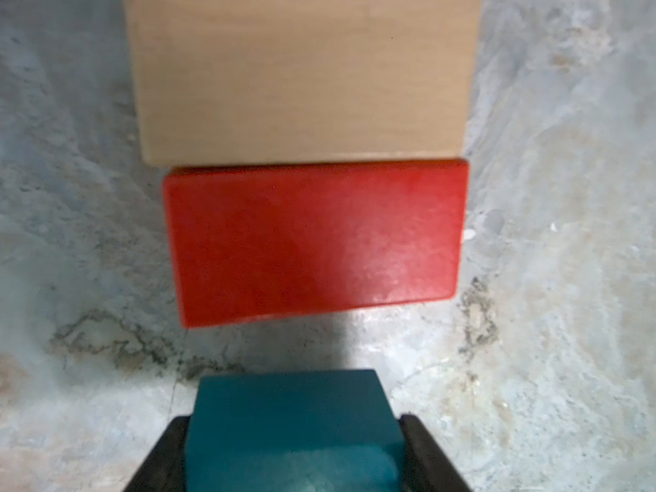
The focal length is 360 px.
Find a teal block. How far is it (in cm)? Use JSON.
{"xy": [294, 448], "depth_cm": 8.0}
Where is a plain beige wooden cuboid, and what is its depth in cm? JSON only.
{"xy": [294, 62], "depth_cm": 6.0}
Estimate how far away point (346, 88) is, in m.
0.063
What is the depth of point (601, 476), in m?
0.154
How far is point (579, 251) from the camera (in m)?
0.116
